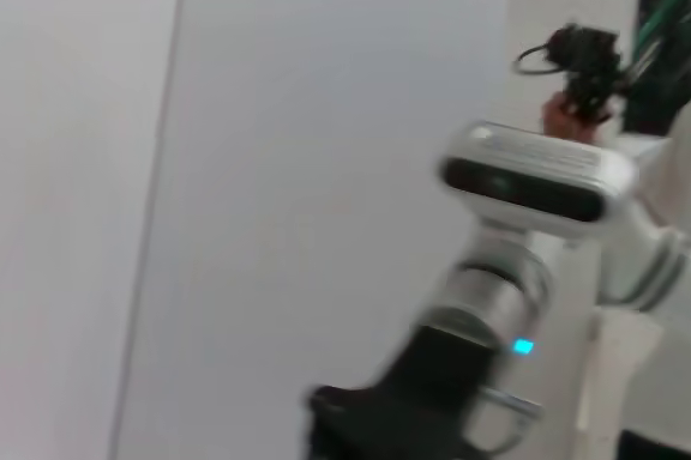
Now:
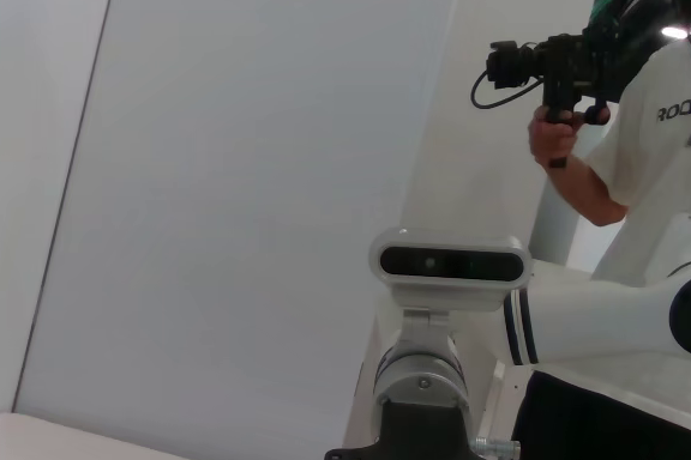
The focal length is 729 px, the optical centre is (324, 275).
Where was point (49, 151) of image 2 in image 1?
[120, 251]
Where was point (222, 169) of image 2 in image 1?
[285, 252]
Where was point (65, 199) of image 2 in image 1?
[137, 294]
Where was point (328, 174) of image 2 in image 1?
[389, 248]
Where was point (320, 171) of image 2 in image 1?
[382, 246]
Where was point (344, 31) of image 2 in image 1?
[394, 109]
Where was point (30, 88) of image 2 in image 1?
[100, 195]
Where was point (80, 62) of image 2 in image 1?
[145, 164]
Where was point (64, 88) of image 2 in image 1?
[131, 190]
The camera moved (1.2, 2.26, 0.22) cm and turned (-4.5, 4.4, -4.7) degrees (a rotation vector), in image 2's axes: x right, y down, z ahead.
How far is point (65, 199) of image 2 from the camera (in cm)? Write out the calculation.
In image 1: (137, 294)
Lens distortion: small
With the camera's turn undone = (137, 294) rotated by (4.5, -4.4, 4.7) degrees = (77, 218)
Shift in y = 218 - 199 = 19 px
Pixels from centre = 218 - 275 = -57 px
Depth = (focal length · move down - pixels from centre · move ahead) / shift = (729 · 2.26 - (-57) · 0.22) / 19 = (1647.54 - (-12.54)) / 19 = 1660.08 / 19 = 87.4 cm
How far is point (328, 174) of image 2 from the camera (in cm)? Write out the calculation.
In image 1: (389, 248)
Lens distortion: small
With the camera's turn undone = (389, 248) rotated by (4.5, -4.4, 4.7) degrees = (337, 194)
Shift in y = 194 - 174 = 20 px
Pixels from centre = 194 - 275 = -81 px
Depth = (focal length · move down - pixels from centre · move ahead) / shift = (729 · 2.26 - (-81) · 0.22) / 20 = (1647.54 - (-17.82)) / 20 = 1665.36 / 20 = 83.3 cm
